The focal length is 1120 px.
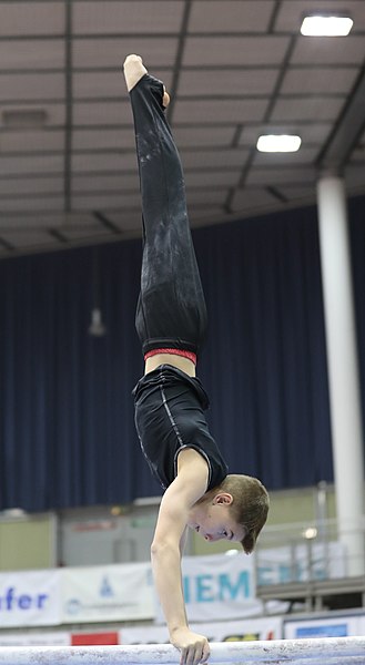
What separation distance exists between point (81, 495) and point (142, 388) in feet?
43.1

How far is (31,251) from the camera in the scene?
18875 millimetres

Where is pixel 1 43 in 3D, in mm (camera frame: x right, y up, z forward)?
(-1978, 3161, 12289)

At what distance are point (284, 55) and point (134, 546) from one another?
27.5 ft

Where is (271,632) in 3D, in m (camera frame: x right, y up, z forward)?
(0.94, -3.17, 11.88)

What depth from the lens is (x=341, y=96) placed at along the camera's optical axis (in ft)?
45.7

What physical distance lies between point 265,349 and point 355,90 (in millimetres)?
4655

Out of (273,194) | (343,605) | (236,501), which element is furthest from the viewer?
(273,194)

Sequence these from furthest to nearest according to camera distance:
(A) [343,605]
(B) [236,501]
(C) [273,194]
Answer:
(C) [273,194], (A) [343,605], (B) [236,501]

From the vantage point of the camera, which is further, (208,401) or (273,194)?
(273,194)

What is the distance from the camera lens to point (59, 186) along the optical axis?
16.2m

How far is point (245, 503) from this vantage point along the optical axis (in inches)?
171

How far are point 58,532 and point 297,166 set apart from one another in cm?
697

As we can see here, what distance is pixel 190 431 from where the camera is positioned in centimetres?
438

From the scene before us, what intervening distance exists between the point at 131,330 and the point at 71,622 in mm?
5005

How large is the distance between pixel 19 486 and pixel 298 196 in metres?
6.33

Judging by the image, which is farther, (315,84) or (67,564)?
(67,564)

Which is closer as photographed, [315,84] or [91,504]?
[315,84]

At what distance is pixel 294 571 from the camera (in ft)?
43.6

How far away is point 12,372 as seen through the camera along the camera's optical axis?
18359 millimetres

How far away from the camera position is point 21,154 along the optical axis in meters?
15.0

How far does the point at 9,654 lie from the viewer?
3859mm

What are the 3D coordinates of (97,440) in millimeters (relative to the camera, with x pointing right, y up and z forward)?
(-1337, -1692, 17578)
